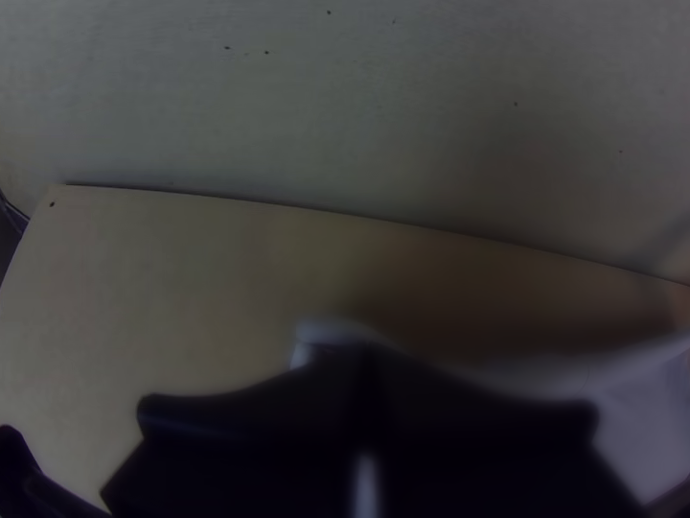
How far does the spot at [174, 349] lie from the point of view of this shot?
Depth: 213 mm.
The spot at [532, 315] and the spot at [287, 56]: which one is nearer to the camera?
The spot at [287, 56] is in front.
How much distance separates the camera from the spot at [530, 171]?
About 272 mm from the camera.
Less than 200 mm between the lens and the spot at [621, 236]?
No.
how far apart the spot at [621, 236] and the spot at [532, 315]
Estimated: 206 mm.
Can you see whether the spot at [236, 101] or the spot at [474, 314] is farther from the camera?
The spot at [474, 314] is the farther one.
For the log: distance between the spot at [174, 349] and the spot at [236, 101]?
The distance is about 192 mm.
